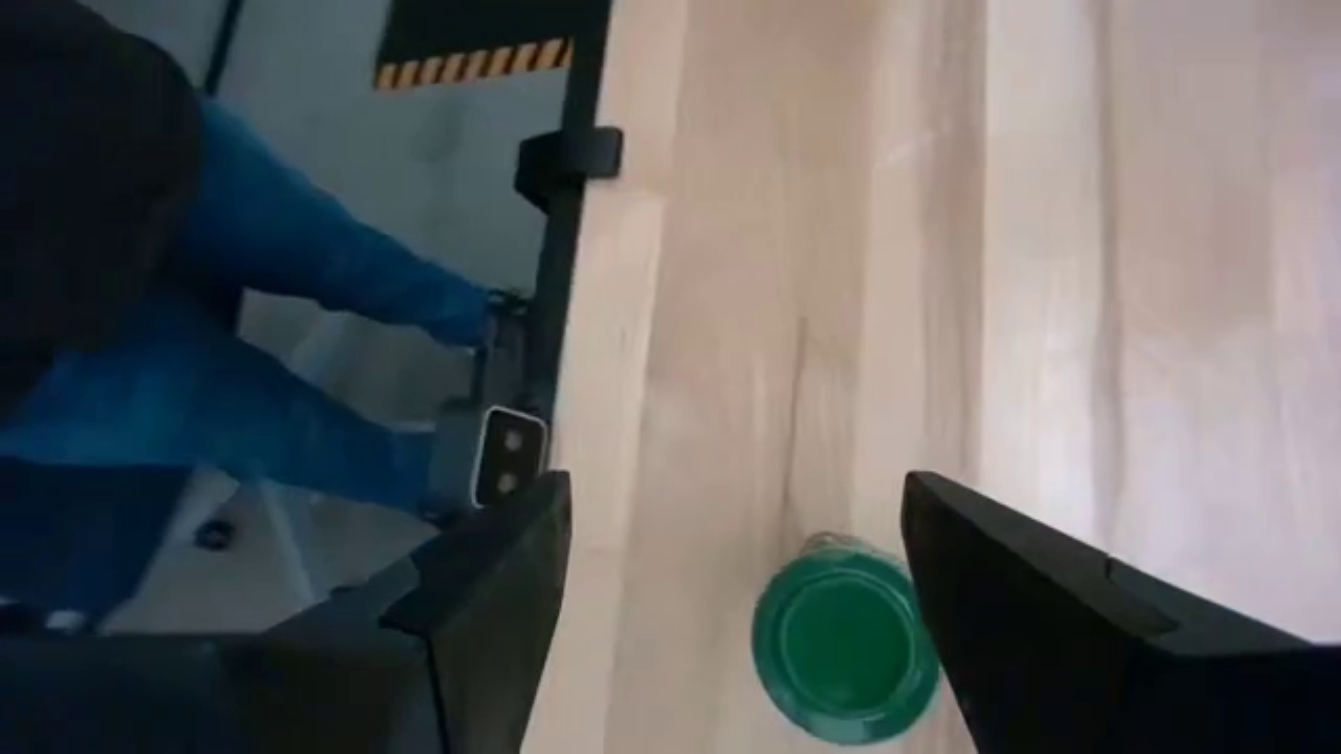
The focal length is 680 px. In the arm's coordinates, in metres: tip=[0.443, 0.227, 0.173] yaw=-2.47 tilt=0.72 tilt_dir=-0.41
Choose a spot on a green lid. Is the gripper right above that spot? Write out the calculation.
Green lid: pixel (843, 644)
Going straight down, the gripper lands at: (873, 533)
Offset right in the picture ≈ 0.004 m
Offset up in the picture ≈ -0.029 m
Picture right, in the arm's axes = (cos(yaw), sin(yaw)) = (cos(-2.47), sin(-2.47)) = (-0.783, -0.622)
Picture up, in the arm's axes = (-sin(yaw), cos(yaw)) = (0.622, -0.783)
Move = offset right × picture right + offset up × picture up = 0.004 × (-0.783, -0.622) + (-0.029) × (0.622, -0.783) = (-0.021, 0.020) m
New position = tip + move = (0.443, 0.227) + (-0.021, 0.020) = (0.422, 0.247) m
Distance to move = √((-0.021)² + 0.020²) = 0.029 m
Lined up (within 0.02 m)? 0.029 ≥ 0.02, so no
